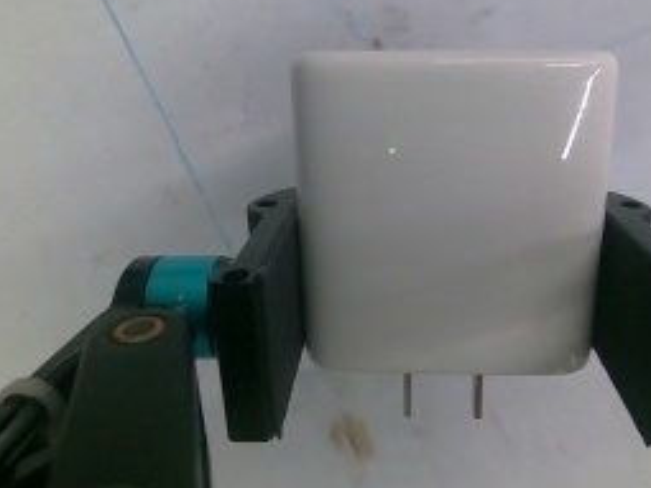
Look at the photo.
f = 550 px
| the white plug range from camera (cm) | 8.4 |
| the white plug grasp width (cm) | 4.9 |
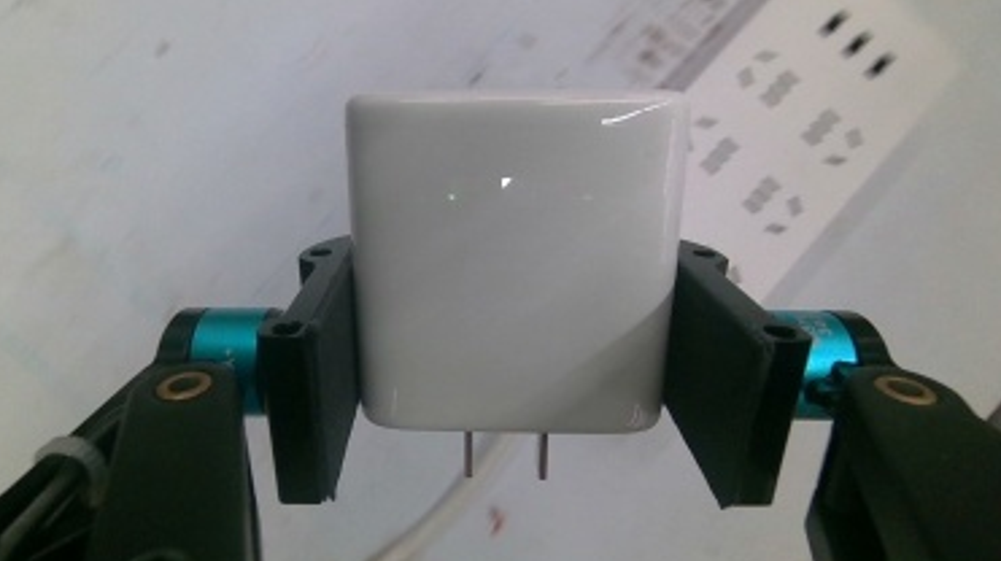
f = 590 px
| the power strip at pixel [813, 93] range from camera (cm) | 26.7 |
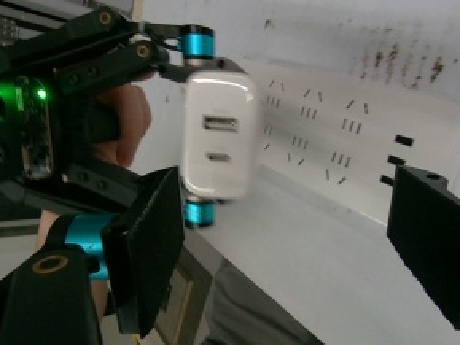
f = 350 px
| the power strip at pixel [350, 127] range from camera (cm) | 25.1 |
